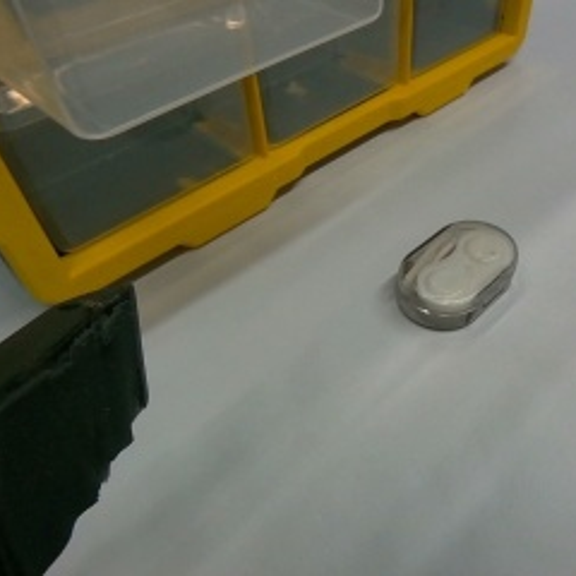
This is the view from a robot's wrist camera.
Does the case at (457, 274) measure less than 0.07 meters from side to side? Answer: yes
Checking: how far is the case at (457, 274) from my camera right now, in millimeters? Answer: 236
